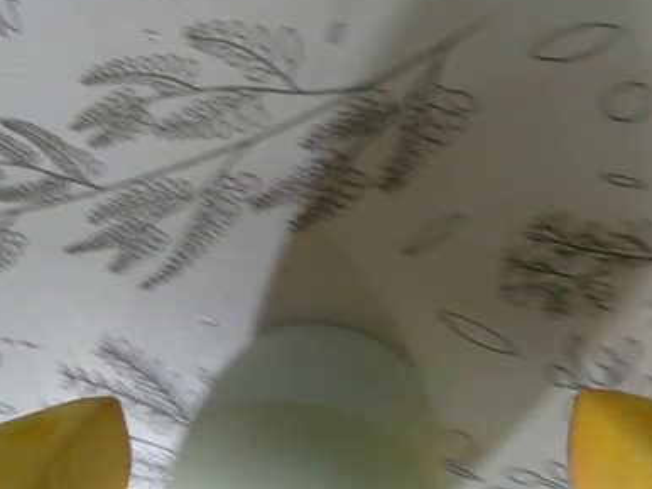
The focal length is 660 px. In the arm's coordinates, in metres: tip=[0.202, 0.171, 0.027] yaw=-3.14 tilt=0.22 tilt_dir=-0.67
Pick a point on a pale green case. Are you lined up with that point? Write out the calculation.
Pale green case: at (301, 432)
Spot straight below the gripper: (351, 428)
Gap right in the image ≈ -0.005 m
Gap up in the image ≈ 0.006 m
Image right, in the arm's axes = (cos(yaw), sin(yaw)) = (cos(-3.14), sin(-3.14)) = (-1.000, -0.002)
Image up, in the arm's axes = (-sin(yaw), cos(yaw)) = (0.002, -1.000)
Move = gap right × image right + gap up × image up = -0.005 × (-1.000, -0.002) + 0.006 × (0.002, -1.000) = (0.005, -0.006) m
Goal = tip + move = (0.202, 0.171) + (0.005, -0.006) = (0.207, 0.165) m
Distance to move = √(0.005² + (-0.006)²) = 0.008 m
Lined up (within 0.02 m)? 0.008 < 0.02, so yes
